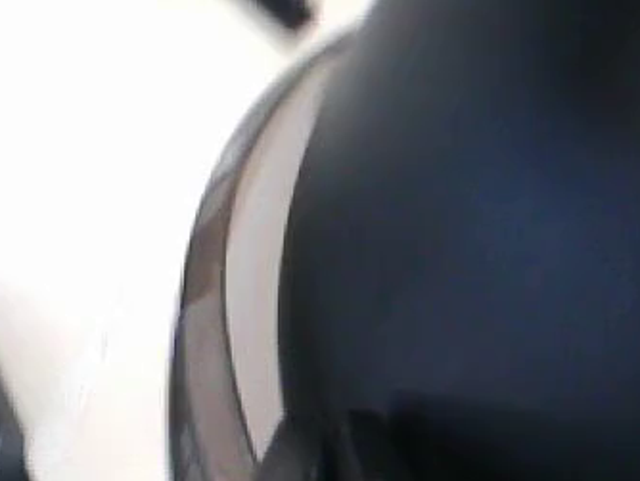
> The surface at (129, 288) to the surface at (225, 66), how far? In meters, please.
That's roughly 0.151 meters.
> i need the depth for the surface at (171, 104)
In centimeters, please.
About 58.4 centimeters.
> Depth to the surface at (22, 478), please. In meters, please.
0.508 meters from the camera.
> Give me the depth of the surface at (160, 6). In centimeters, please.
61.7 centimeters or so.
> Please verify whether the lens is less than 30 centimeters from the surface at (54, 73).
no
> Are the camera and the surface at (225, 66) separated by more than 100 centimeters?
no
